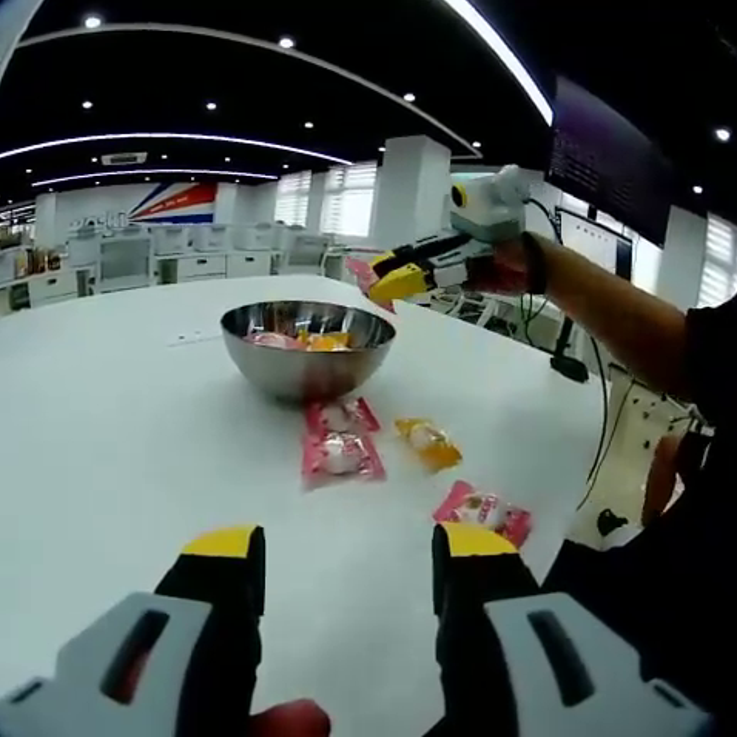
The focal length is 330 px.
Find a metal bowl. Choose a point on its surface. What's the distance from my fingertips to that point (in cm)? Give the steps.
Where the fingertips would meet: at (343, 498), depth ≈ 12.4 cm
Metal bowl: at (293, 375), depth ≈ 30.0 cm
Forward = object depth − fingertip depth = 30.0 − 12.4 = 17.6 cm
Right of the fingertips ≈ -5.0 cm
Down from the fingertips ≈ -4.8 cm
Total distance = √(forward² + right² + down²) = √(17.6² + (-5.0)² + (-4.8)²) = 18.9 cm
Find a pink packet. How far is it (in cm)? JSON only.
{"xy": [464, 506], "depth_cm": 22.3}
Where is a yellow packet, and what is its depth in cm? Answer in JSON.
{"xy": [429, 443], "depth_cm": 30.0}
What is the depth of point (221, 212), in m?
6.13
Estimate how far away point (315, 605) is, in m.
0.16
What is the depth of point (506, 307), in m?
2.49
